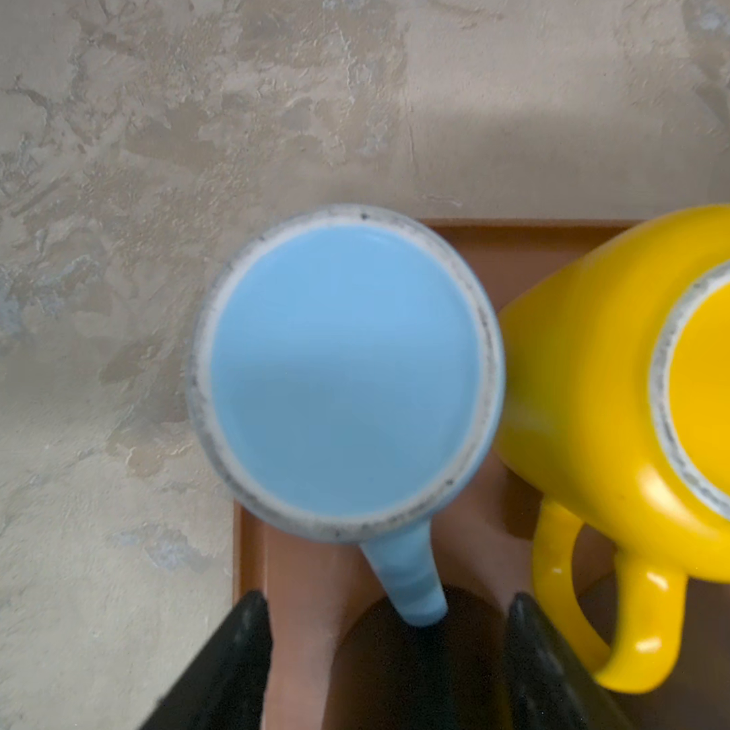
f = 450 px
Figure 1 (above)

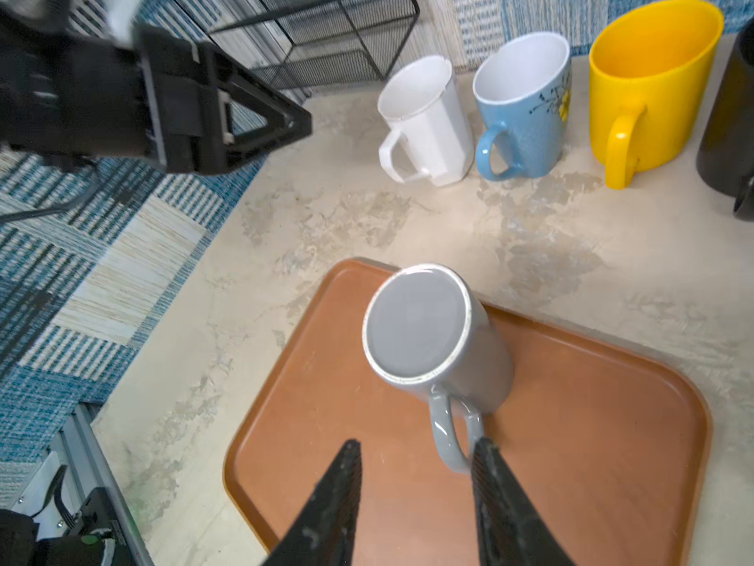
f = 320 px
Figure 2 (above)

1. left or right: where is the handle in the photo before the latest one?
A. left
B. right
B
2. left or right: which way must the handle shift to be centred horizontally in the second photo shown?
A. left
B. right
A
